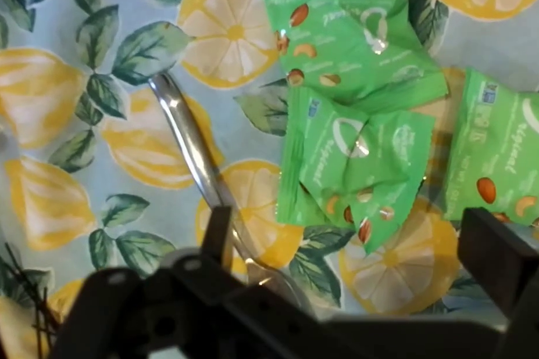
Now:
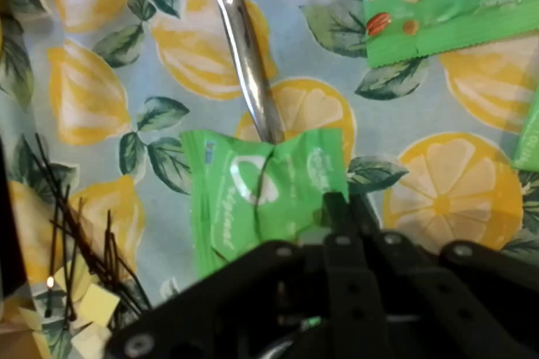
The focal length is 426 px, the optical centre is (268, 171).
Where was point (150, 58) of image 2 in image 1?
[104, 159]
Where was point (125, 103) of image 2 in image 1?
[88, 202]
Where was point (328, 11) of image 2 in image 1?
[260, 99]
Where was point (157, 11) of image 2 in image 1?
[104, 115]
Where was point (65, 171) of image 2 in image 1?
[40, 274]
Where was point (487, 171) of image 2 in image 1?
[423, 222]
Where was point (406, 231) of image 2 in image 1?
[364, 284]
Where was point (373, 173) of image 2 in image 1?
[326, 237]
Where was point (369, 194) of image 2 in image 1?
[326, 257]
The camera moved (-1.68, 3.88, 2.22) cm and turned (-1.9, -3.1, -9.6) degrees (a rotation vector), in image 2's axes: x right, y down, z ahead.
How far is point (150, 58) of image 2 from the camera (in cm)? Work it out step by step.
Same point in image 1: (104, 159)
Lens distortion: small
Corrected for the turn = (104, 159) rotated by (1.9, 3.1, 9.6) degrees = (135, 120)
Shift in y = 120 - 58 = 62 px
Pixels from centre = 120 - 171 = -51 px
Depth = (focal length * move down - pixels from centre * move ahead) / shift = (426 * 3.88 - (-51) * 2.22) / 62 = (1652.88 - (-113.22)) / 62 = 1766.1 / 62 = 28.5 cm
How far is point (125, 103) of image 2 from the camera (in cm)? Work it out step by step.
Same point in image 1: (88, 202)
Lens distortion: small
Corrected for the turn = (88, 202) rotated by (1.9, 3.1, 9.6) degrees = (113, 160)
Shift in y = 160 - 103 = 57 px
Pixels from centre = 160 - 171 = -11 px
Depth = (focal length * move down - pixels from centre * move ahead) / shift = (426 * 3.88 - (-11) * 2.22) / 57 = (1652.88 - (-24.42)) / 57 = 1677.3 / 57 = 29.4 cm
